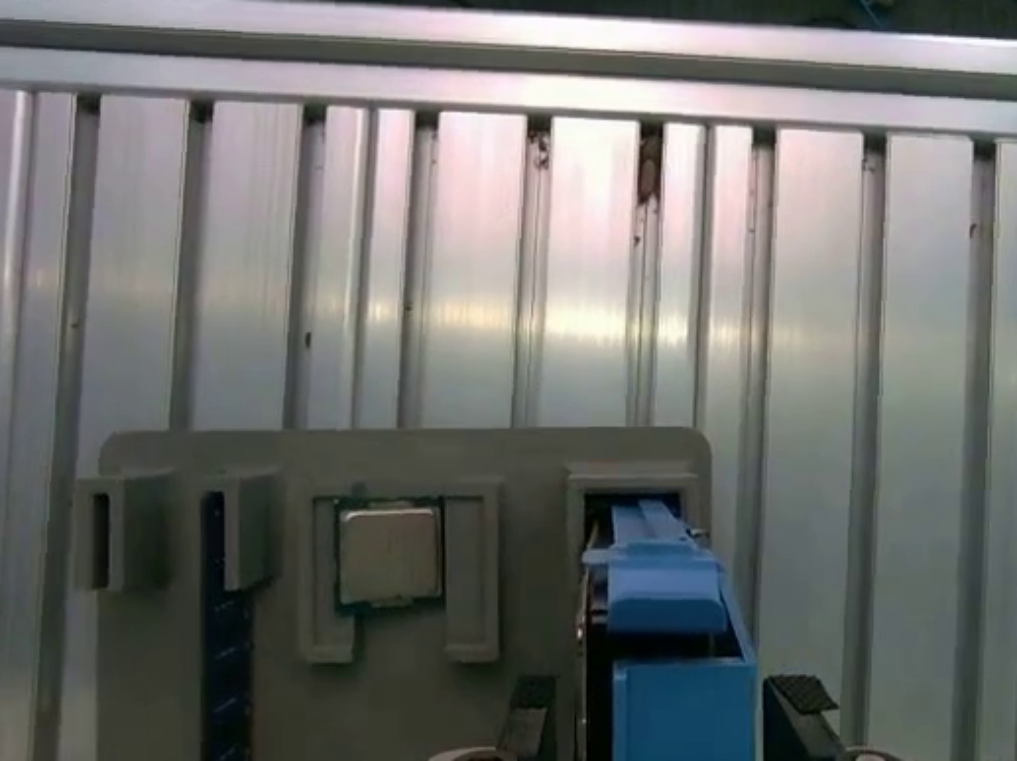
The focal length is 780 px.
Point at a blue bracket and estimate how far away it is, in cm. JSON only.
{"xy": [683, 710], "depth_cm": 11.1}
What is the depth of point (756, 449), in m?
0.275
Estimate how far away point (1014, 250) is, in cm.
27.9
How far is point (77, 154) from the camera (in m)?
0.275
